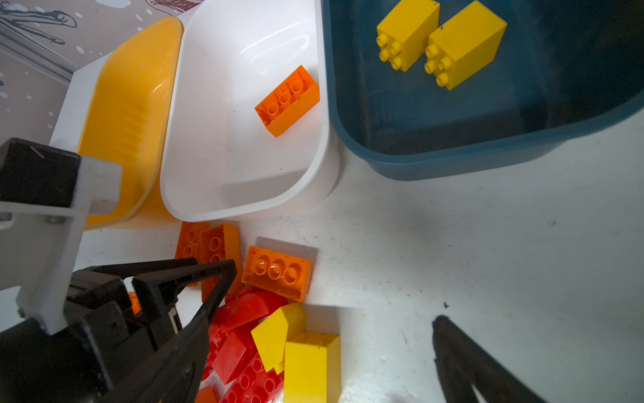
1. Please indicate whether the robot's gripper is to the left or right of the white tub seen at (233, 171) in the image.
right
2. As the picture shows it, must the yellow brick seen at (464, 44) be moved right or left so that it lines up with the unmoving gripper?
left
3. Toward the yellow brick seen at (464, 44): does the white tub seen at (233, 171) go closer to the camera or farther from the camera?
closer
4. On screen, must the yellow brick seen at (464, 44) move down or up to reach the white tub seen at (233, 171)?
down
